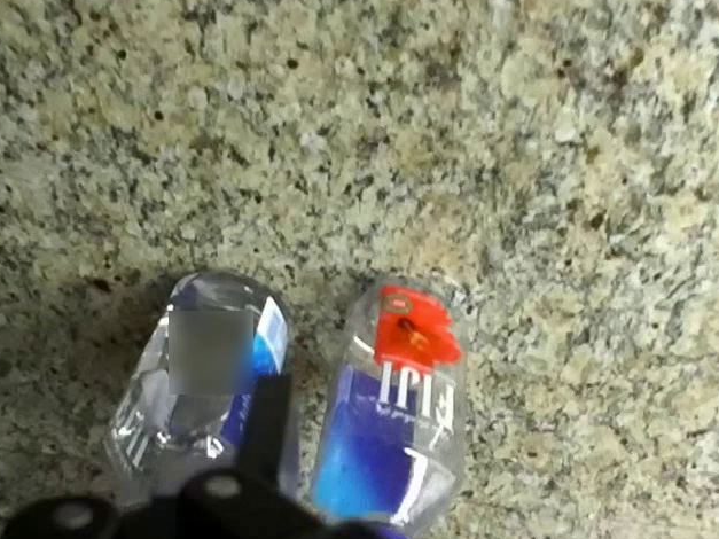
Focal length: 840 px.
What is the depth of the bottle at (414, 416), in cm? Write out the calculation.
Physical size ~ 6.8 cm
Edge pixels: (329, 397), (463, 427)
Apparent size = sqrt((463 - 329)**2 + (427 - 397)**2) = 137 px
Depth = focal length * physical size / apparent size = 840 * 6.8 / 137 = 41.7 cm
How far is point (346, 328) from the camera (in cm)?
46.7
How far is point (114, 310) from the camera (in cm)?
49.9
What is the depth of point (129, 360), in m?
0.524
